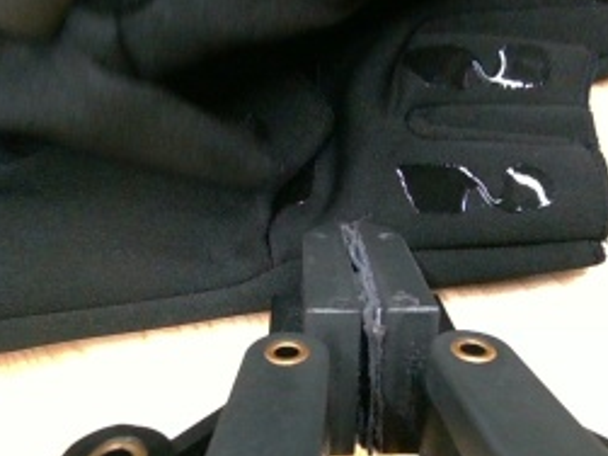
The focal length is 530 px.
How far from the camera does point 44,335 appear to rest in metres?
0.121

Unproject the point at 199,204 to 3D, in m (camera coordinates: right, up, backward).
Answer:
(-0.024, 0.005, -0.123)

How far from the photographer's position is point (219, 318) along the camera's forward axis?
0.111 metres

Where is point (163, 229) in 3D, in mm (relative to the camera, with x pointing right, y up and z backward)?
(-32, 0, -120)

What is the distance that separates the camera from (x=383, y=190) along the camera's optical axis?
0.119 meters

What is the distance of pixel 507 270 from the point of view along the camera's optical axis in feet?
0.371

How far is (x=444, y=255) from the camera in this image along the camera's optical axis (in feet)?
0.374

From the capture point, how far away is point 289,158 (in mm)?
129

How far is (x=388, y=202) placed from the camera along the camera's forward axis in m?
0.117

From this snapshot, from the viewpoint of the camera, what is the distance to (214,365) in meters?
0.105
